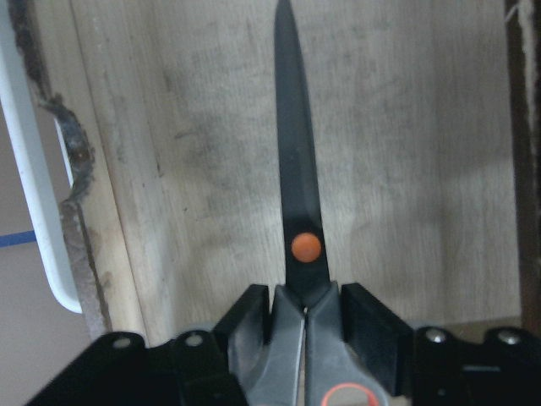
What's the camera depth reading for the surface at (x=124, y=300)? (in cm) Use a full sentence.
Answer:
From the lens, the surface at (x=124, y=300) is about 18.2 cm away.
Next, the distance between the surface at (x=389, y=169) and the surface at (x=183, y=306). (in cm) Use a full sentence.
Answer:
Going straight from the surface at (x=389, y=169) to the surface at (x=183, y=306) covers 14.1 cm.
For this image, determine the depth of the surface at (x=183, y=306). (in cm) Use a full sentence.
Answer:
The image puts the surface at (x=183, y=306) at a depth of 22.9 cm.
How far away does the surface at (x=231, y=199) sit from the point where this was shot? (in cm) Use a full sentence.
Answer:
The surface at (x=231, y=199) sits 22.6 cm from the camera.
Which of these is closer to the viewer: the surface at (x=245, y=287) or the surface at (x=117, y=163)? Use a full sentence.
Answer:
The nearer to the camera, of the surface at (x=245, y=287) and the surface at (x=117, y=163), is the surface at (x=117, y=163).
What depth does the camera see the surface at (x=440, y=60) at? (in cm) Use a full sentence.
Answer:
The surface at (x=440, y=60) has a depth from the camera of 20.8 cm.
